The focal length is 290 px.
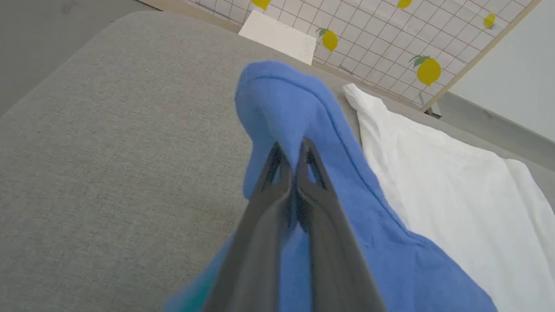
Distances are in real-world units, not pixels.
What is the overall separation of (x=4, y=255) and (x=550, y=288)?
52.0 cm

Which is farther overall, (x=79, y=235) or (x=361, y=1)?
(x=361, y=1)

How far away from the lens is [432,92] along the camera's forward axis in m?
0.961

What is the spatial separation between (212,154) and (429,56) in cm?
85.5

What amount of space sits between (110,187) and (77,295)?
79 millimetres

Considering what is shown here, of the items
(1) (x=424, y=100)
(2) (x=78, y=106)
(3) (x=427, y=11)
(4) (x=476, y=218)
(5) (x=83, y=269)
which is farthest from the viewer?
(1) (x=424, y=100)

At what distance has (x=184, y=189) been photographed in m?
0.256

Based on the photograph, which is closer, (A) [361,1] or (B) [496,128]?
(A) [361,1]

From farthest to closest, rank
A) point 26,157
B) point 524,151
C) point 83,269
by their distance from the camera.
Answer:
1. point 524,151
2. point 26,157
3. point 83,269

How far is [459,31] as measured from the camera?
787mm

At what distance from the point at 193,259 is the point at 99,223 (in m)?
0.076

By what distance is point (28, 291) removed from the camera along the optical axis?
0.620ft

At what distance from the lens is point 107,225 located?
0.730 ft

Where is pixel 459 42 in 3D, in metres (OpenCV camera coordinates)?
(0.546, -0.338, 0.814)

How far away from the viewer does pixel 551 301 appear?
12.37 inches

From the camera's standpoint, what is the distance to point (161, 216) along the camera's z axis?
23.8cm

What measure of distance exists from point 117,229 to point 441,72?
0.995m

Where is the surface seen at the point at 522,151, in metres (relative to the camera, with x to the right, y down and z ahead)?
(1.071, -0.019, 1.218)

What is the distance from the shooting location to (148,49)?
346mm

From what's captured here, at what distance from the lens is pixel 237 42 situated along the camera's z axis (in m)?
0.409

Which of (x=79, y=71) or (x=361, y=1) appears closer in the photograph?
(x=79, y=71)

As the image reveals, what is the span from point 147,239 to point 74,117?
137mm

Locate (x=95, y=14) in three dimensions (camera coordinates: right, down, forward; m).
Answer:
(-0.570, -0.443, 0.853)
